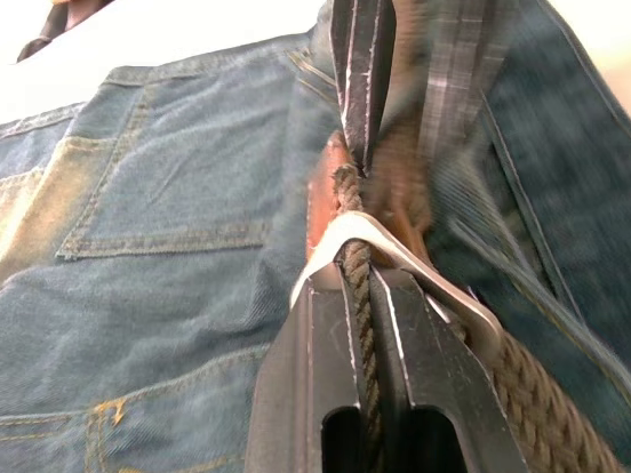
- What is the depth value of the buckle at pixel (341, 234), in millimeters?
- about 97 mm
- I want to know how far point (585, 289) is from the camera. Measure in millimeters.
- about 132 mm
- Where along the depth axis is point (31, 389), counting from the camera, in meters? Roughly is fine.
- about 0.20 m
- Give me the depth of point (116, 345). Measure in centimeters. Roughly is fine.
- about 20 cm
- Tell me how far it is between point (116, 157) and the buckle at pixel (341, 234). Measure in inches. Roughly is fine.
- about 10 in
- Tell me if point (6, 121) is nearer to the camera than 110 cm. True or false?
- true
